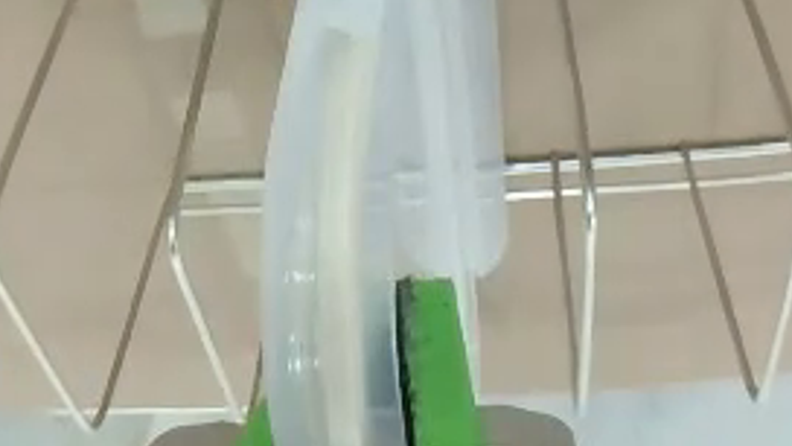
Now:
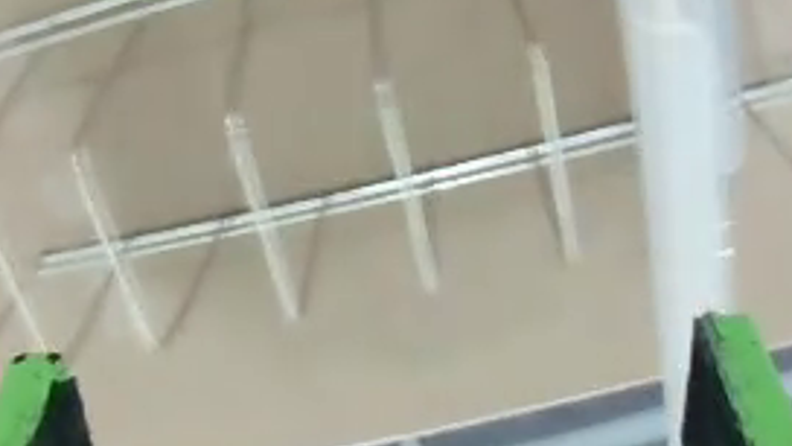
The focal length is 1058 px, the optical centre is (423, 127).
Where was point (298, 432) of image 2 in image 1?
hidden
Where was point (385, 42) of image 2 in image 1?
[684, 0]
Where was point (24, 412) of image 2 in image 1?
on the gripper
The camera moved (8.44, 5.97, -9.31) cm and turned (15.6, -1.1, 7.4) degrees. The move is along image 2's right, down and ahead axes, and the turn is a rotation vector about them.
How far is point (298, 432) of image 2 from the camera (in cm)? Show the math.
In image 1: hidden, so can't triangulate
Depth: about 43.1 cm
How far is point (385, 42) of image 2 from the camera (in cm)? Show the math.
In image 1: (684, 0)
Lens distortion: small
Corrected for the turn = (684, 0) rotated by (-15.6, 1.1, -7.4) degrees = (706, 255)
Shift in x = 706 - 385 = 321 px
Pixels from centre = 706 - 423 = 283 px
Depth = (focal length * move right - pixels from centre * move ahead) / shift = (1058 * 8.44 - 283 * (-9.31)) / 321 = (8929.52 - (-2634.73)) / 321 = 11564.25 / 321 = 36.0 cm
